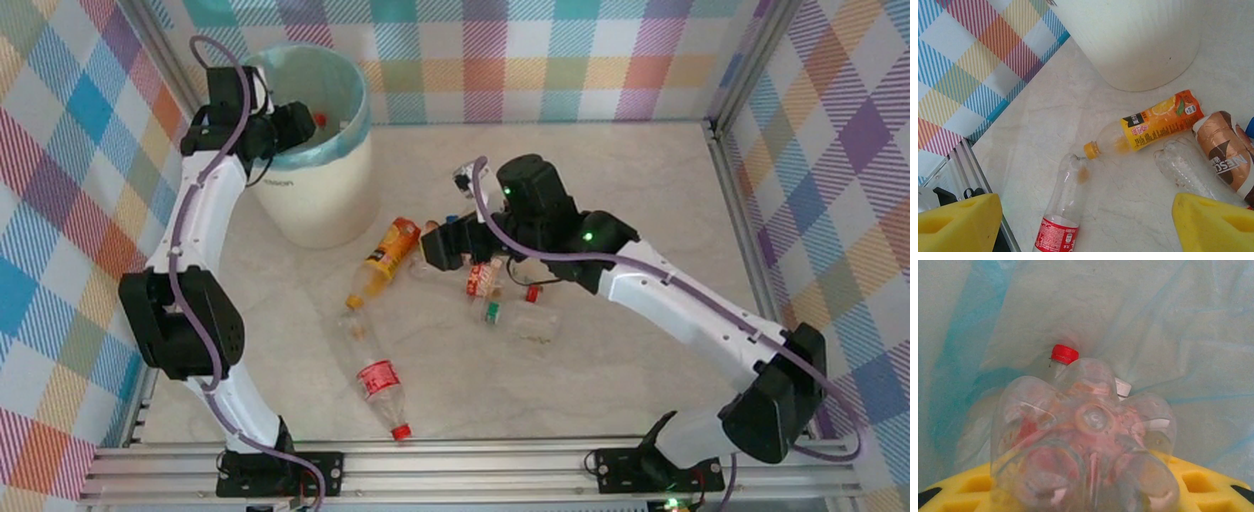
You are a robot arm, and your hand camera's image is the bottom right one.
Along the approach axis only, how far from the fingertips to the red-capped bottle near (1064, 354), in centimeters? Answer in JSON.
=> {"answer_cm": 15.2}
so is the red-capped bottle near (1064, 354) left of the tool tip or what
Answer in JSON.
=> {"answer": true}
